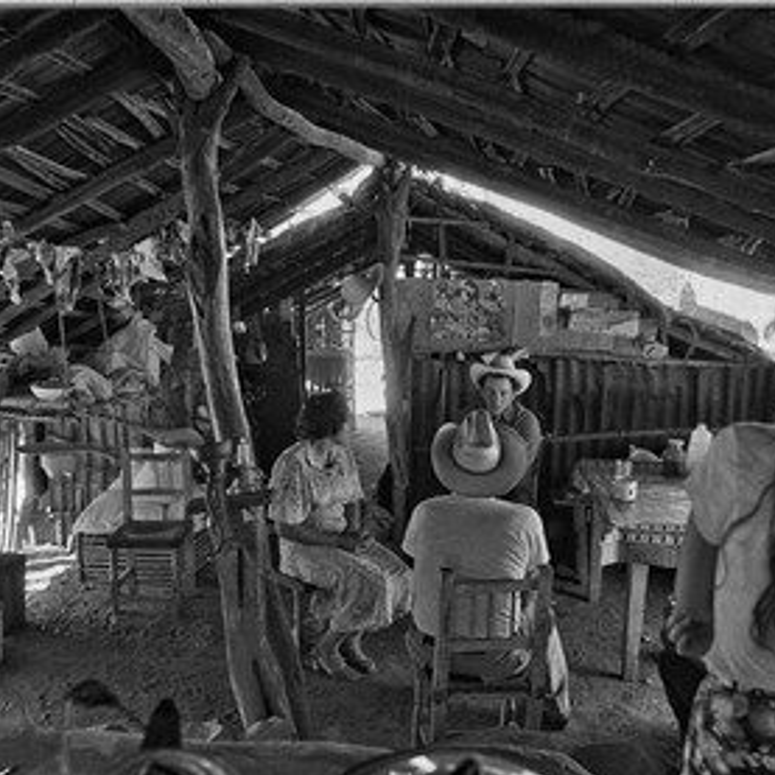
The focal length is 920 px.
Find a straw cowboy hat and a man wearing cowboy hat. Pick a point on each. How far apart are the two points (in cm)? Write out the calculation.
Straw cowboy hat: at (479, 457), depth ≈ 297.5 cm
Man wearing cowboy hat: at (479, 544), depth ≈ 293.2 cm
Gap in the image plane ≈ 27.8 cm
Depth gap = 297.5 - 293.2 = 4.3 cm
Total distance = √(gap in the image plane² + depth gap²) = √(27.8² + 4.3²) = 28.1 cm
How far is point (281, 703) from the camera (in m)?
2.755
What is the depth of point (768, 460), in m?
1.170
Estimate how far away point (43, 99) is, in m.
2.585
